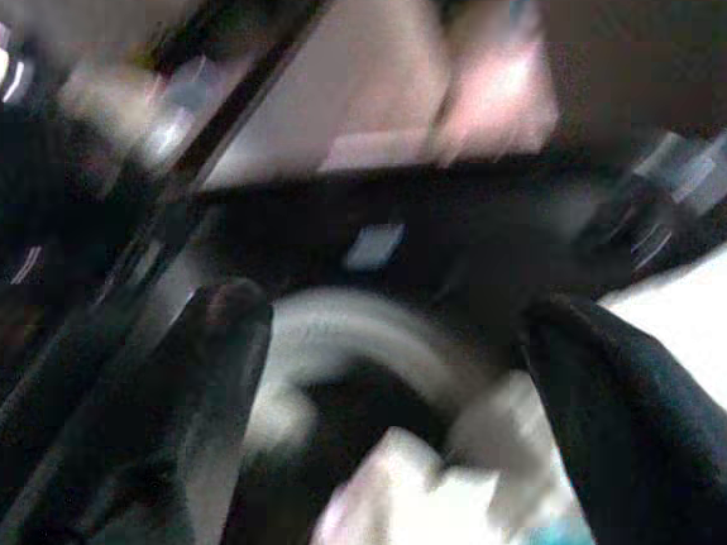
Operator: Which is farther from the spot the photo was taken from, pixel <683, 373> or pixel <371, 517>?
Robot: pixel <371, 517>
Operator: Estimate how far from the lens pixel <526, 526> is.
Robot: about 21.5 cm
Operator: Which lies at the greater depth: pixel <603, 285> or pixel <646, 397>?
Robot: pixel <603, 285>
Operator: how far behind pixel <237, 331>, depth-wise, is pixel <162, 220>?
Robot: about 40.0 cm
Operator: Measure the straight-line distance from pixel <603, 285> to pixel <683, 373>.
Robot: about 25.5 cm
